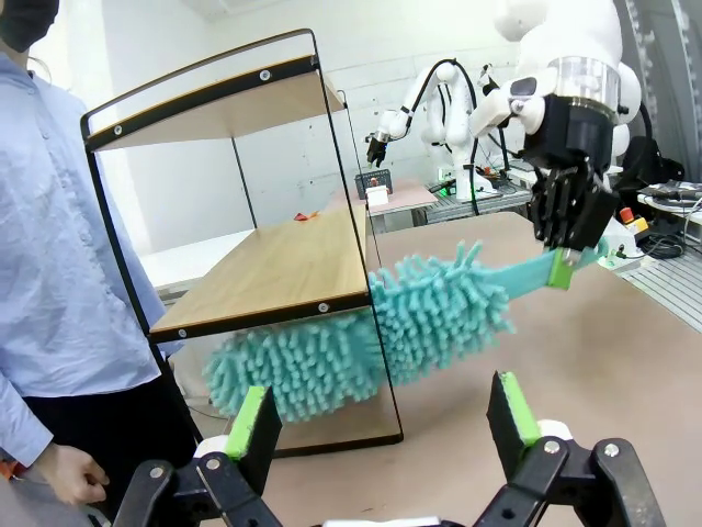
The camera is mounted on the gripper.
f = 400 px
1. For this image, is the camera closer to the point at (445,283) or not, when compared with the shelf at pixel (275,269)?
Yes
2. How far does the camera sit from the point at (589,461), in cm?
8.5 cm
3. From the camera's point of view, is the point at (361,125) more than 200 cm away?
Yes
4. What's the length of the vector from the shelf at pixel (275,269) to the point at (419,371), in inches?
7.2 in
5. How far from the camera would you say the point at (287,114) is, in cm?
43.4 cm
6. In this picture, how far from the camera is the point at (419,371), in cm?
34.7 cm
